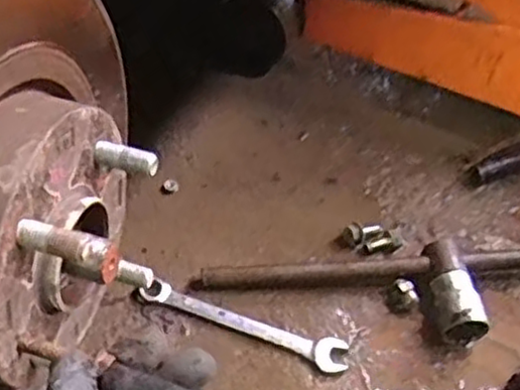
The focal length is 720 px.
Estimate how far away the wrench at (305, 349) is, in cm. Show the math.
Edges: (137, 293), (347, 363)
Physical size parallel to the image plane ≈ 20.7 cm
Size in pixels = √((347 − 137)² + (363 − 293)²) = 221 px
Distance from the camera = focal length × physical size ÷ size in pixels = 720 × 20.7 ÷ 221 = 67.4 cm
